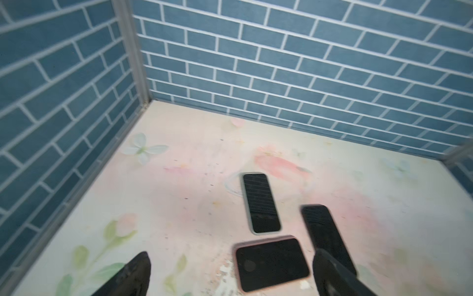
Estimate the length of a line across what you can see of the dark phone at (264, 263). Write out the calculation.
True size ≈ 14.1 cm
Endpoints: (237, 271), (303, 254)
Size in pixels = √((303 − 237)² + (271 − 254)²) = 68 px
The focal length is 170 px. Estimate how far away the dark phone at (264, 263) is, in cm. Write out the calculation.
Distance from the camera = focal length × true size ÷ size in pixels = 170 × 14.1 ÷ 68 = 35.2 cm
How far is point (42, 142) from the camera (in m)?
0.33
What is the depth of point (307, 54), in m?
0.47
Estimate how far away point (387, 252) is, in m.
0.38
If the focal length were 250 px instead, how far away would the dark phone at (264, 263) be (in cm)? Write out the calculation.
Distance from the camera = focal length × true size ÷ size in pixels = 250 × 14.1 ÷ 68 = 51.8 cm
